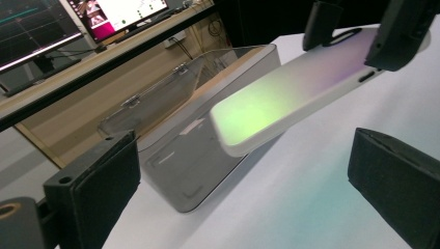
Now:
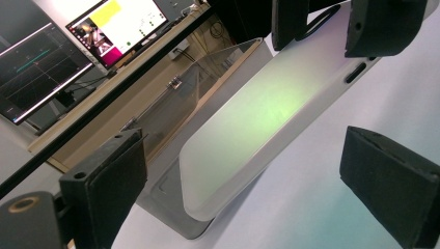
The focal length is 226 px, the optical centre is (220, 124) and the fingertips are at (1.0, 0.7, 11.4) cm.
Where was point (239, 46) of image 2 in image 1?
[240, 48]
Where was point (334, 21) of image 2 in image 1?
[356, 39]
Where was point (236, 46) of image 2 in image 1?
[238, 48]
